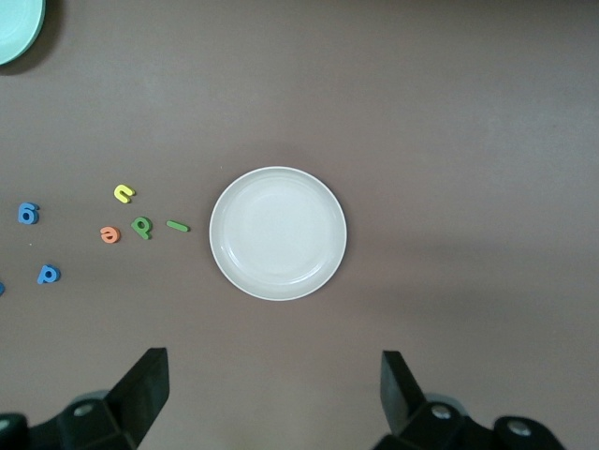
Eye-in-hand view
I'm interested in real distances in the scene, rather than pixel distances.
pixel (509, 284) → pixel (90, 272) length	65.5 centimetres
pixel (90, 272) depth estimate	57.0 centimetres
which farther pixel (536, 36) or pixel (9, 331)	pixel (9, 331)
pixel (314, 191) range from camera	52.3 centimetres
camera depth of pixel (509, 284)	55.1 centimetres
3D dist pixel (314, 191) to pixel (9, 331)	55.4 centimetres
